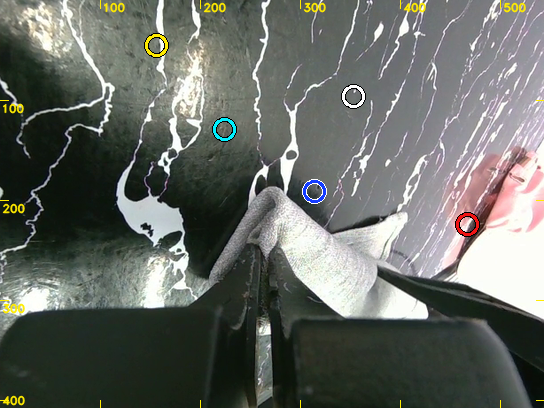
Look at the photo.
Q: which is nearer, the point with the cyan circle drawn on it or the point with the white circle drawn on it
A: the point with the cyan circle drawn on it
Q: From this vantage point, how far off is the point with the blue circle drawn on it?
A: ~177 mm
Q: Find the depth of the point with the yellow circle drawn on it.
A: ~89 mm
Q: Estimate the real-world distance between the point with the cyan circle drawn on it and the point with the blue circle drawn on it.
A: ~72 mm
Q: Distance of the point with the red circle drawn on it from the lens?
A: ~538 mm
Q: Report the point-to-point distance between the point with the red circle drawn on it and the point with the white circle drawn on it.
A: ~471 mm
